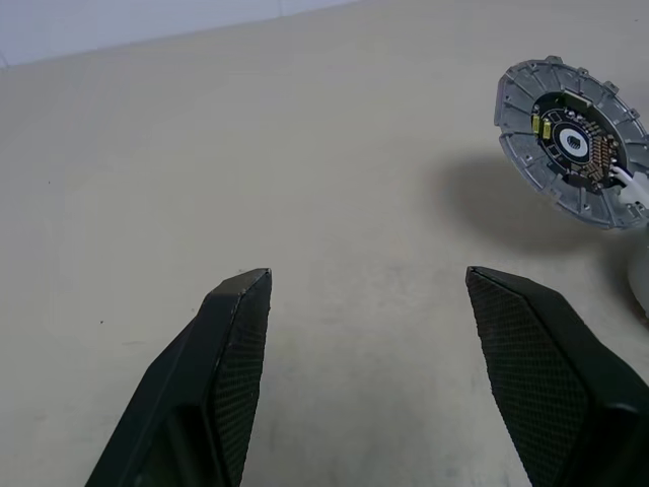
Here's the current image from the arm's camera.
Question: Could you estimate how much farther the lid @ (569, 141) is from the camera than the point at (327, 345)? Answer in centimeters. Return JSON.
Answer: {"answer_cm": 2.4}

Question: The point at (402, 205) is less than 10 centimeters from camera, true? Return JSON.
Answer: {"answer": false}

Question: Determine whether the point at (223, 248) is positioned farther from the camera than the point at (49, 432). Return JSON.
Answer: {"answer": true}

